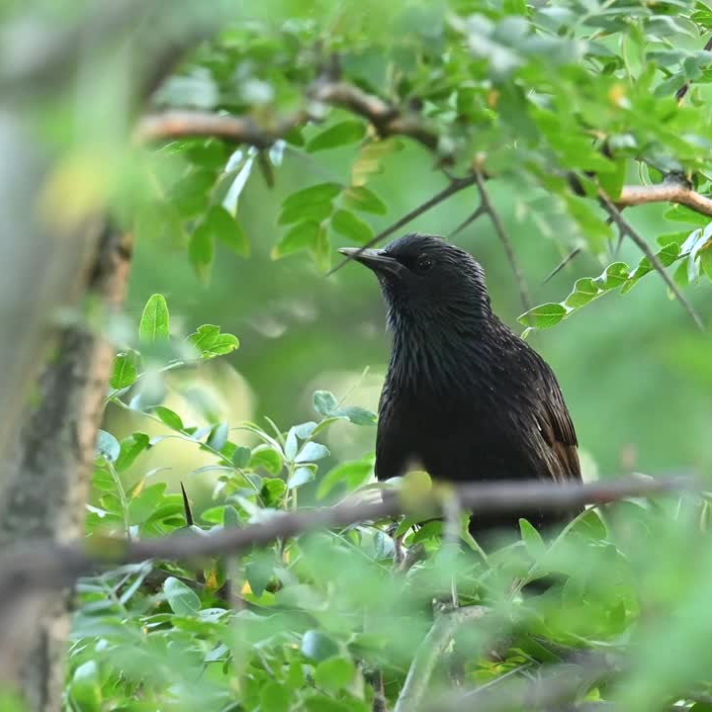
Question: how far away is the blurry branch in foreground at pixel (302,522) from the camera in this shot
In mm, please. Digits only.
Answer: 724

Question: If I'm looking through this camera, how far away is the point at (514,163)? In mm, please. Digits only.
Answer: 823

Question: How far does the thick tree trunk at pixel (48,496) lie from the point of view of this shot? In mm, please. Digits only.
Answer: 782

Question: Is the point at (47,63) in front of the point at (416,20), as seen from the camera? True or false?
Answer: True.

